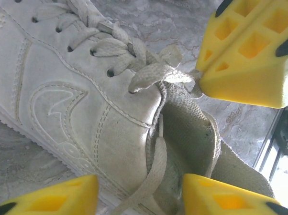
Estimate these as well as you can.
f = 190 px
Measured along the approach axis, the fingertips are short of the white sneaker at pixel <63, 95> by 2 centimeters.
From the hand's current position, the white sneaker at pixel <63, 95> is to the left.
